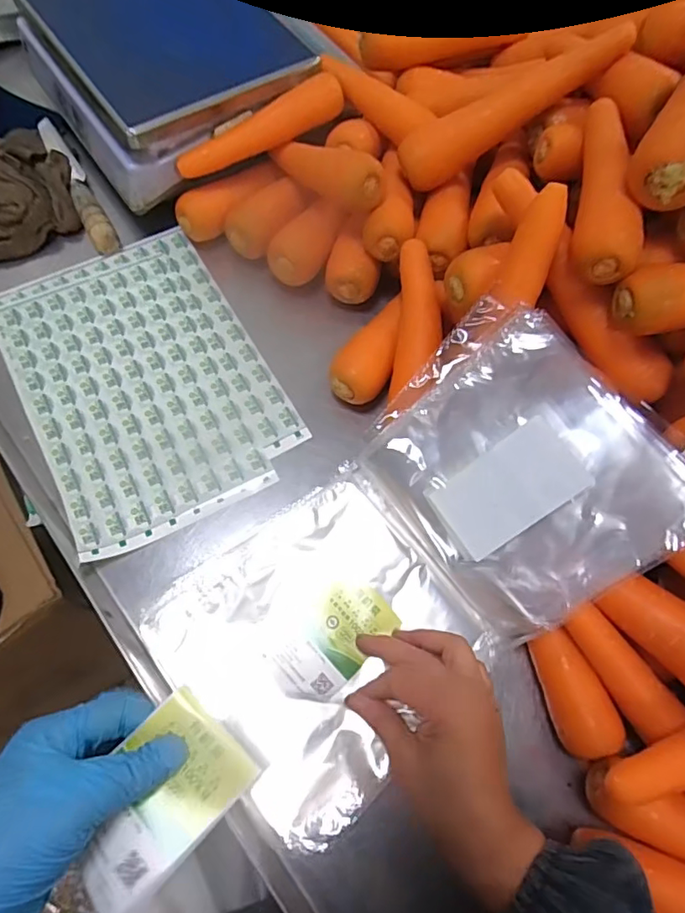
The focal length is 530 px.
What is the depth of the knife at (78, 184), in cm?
58.1
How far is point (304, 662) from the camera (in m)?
0.387
